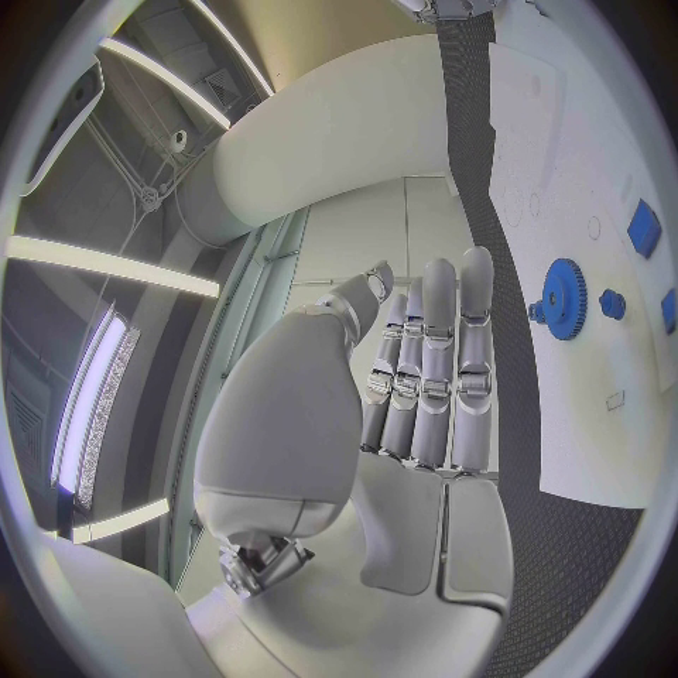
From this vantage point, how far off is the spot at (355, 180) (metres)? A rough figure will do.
It's 1.05 m away.

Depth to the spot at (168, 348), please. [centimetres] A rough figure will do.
134 cm or so.

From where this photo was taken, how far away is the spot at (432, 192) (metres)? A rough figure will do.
Depth: 1.22 m.

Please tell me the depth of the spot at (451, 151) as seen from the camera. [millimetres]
Depth: 394 mm.

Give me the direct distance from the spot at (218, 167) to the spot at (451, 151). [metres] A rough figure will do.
I get 1.56 m.

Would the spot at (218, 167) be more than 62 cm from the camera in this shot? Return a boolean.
true

